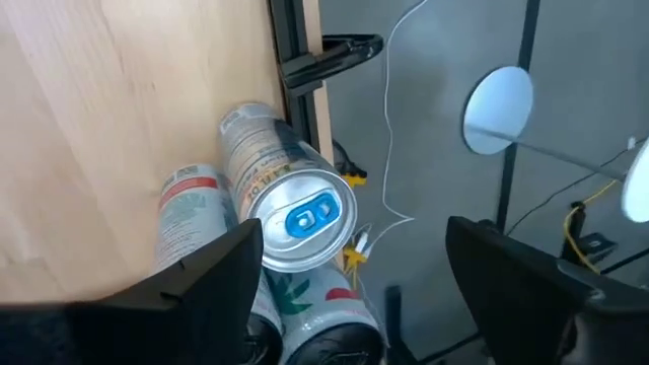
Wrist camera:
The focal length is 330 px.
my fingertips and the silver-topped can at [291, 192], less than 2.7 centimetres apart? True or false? false
